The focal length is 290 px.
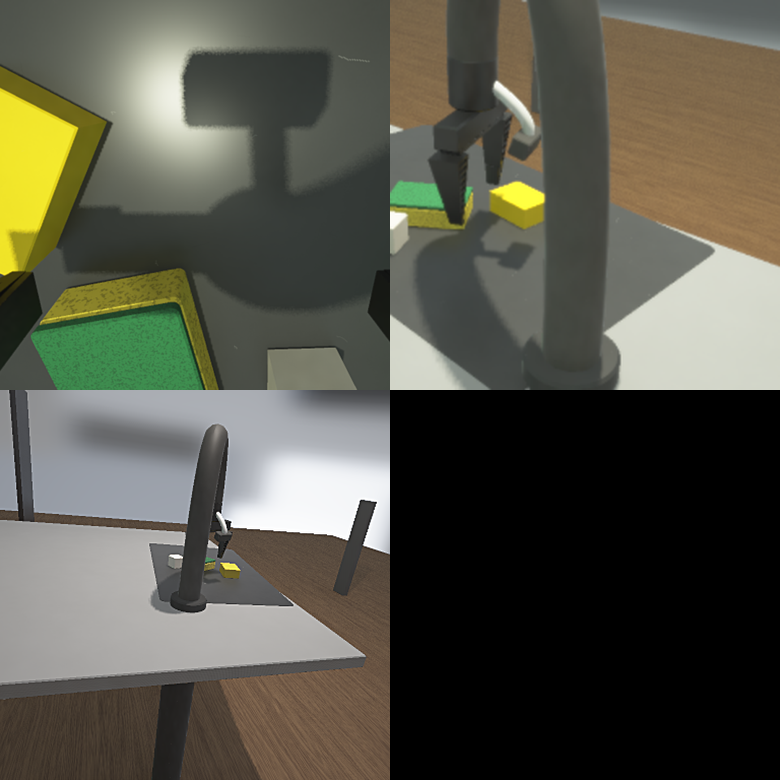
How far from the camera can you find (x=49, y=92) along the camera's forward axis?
0.120 meters

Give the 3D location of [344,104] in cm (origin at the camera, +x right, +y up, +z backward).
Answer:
(6.2, 3.7, -11.7)

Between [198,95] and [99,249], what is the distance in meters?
0.088

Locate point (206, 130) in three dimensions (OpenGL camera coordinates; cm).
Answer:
(0.5, 2.8, -12.3)

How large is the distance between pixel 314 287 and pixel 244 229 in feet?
0.160

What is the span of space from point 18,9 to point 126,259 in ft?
0.373

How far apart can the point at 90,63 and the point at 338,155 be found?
0.363 ft

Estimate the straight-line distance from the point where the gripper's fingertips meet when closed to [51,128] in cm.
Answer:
7.3

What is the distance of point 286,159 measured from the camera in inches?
4.94

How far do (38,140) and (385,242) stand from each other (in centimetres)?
15.4

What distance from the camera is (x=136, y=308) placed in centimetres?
12.1

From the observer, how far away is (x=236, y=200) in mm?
133

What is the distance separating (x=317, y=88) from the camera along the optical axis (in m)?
0.116

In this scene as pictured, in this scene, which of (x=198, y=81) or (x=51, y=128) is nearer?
(x=51, y=128)

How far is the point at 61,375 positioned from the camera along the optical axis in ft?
0.422

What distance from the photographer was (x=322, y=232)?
13.6 cm

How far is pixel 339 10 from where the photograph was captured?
10.7cm

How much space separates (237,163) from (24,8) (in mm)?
103

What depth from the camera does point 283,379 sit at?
0.140 metres

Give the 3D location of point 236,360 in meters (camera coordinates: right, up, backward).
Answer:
(0.023, -0.093, -0.163)

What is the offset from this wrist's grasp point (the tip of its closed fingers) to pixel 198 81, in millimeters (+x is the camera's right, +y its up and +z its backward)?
(-1, 76, -28)
